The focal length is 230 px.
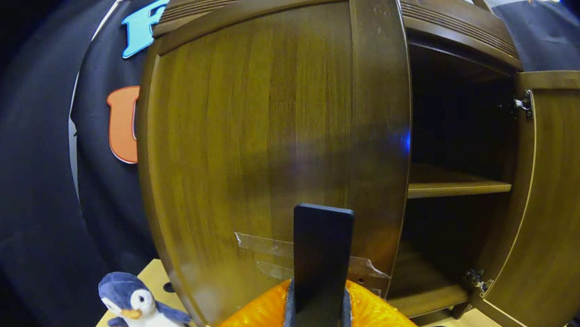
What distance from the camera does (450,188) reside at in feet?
0.736

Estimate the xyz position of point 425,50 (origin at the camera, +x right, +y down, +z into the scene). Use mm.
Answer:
(170, -176, 221)

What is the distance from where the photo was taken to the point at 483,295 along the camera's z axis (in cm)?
22.2

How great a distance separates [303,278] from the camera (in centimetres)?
10.2

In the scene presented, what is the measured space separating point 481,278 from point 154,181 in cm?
55.4

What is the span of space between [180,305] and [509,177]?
748mm

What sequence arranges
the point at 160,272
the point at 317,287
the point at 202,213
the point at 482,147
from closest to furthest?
the point at 317,287
the point at 202,213
the point at 482,147
the point at 160,272

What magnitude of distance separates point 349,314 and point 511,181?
0.357 metres

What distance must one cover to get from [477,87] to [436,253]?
1.468 feet

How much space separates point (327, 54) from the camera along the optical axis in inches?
5.33

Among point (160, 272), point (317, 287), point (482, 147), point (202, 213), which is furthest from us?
point (160, 272)

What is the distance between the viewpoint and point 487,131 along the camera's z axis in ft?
0.937

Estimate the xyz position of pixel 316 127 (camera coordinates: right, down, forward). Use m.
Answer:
(0.017, -0.027, 0.144)

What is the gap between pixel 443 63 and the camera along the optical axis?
248 mm

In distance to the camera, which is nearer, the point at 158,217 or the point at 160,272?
the point at 158,217

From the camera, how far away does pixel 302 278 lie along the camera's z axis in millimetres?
103

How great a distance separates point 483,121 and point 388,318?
422 mm

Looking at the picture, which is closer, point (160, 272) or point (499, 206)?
point (499, 206)

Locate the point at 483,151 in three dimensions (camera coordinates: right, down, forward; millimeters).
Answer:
(348, -35, 295)

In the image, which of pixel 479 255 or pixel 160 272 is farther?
pixel 160 272

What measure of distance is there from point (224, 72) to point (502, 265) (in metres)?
0.496

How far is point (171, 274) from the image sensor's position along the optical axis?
0.243 m

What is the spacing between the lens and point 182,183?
21.1 cm
